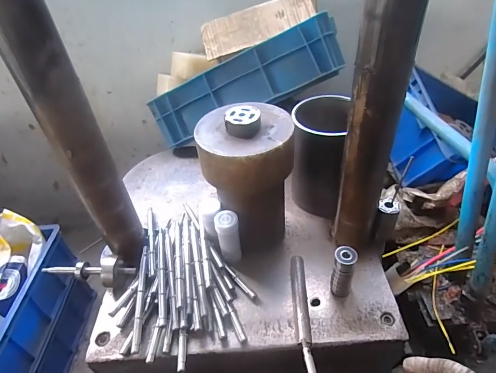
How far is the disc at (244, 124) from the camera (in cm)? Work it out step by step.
Edge pixels: (224, 121), (261, 121)
Actual size ≈ 5.5 cm
Apparent size = 261 - 224 = 37 px
Focal length ≈ 340 px
Depth = focal length * actual size / apparent size = 340 * 5.5 / 37 = 50.5 cm
